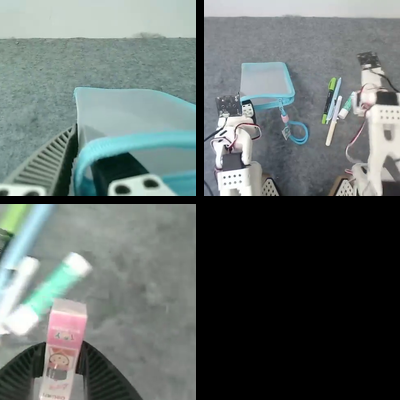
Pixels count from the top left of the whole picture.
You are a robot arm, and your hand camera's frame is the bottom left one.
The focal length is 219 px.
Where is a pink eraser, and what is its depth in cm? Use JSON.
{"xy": [65, 323], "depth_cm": 11.1}
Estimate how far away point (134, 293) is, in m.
0.205
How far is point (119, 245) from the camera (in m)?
0.202
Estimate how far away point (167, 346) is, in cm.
21.0
